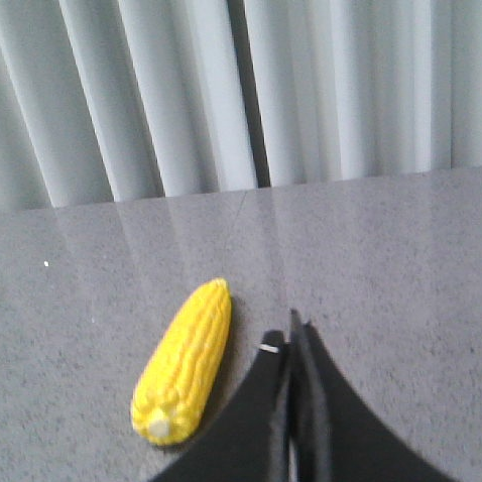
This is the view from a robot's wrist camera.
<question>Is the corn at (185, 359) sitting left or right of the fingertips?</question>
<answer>Left</answer>
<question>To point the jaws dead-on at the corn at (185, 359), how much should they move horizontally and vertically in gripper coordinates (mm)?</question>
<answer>72 mm to the left and 134 mm down</answer>
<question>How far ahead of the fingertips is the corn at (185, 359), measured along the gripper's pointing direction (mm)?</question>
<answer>Roughly 194 mm</answer>
